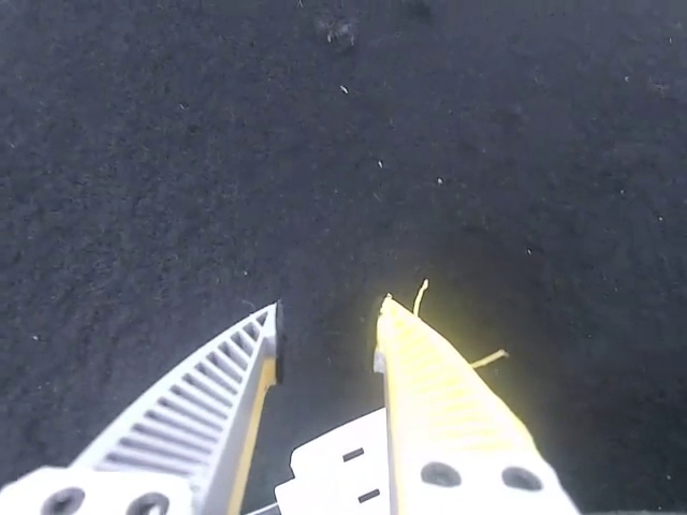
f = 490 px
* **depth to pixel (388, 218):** 202 millimetres
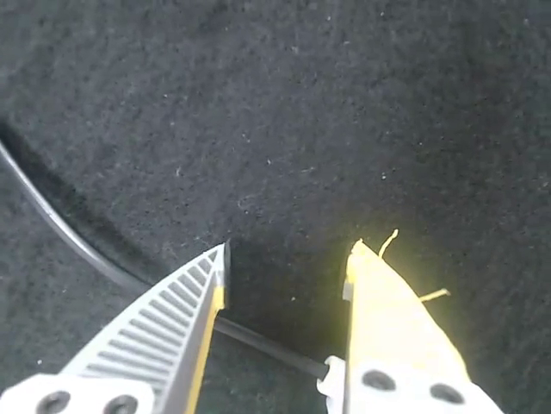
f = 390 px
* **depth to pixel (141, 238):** 117 millimetres
